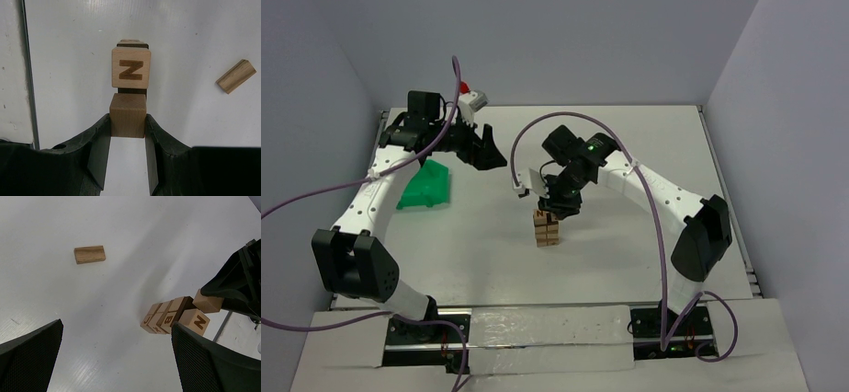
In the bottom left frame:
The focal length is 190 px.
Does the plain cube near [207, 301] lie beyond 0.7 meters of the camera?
No
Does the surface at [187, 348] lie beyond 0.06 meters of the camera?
Yes
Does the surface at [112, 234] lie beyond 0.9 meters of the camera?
No
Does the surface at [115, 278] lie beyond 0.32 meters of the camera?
Yes
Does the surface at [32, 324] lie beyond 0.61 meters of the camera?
No
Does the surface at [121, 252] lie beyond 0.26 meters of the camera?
Yes
